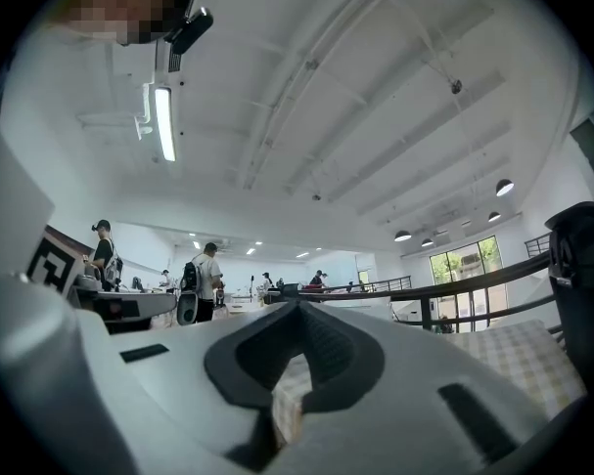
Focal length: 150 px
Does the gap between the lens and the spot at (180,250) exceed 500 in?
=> No
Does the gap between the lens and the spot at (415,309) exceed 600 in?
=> No
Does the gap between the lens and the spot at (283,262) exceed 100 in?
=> Yes
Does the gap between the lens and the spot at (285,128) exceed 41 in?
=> Yes
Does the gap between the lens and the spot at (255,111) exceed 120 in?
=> No
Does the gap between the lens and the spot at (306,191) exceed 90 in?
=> Yes
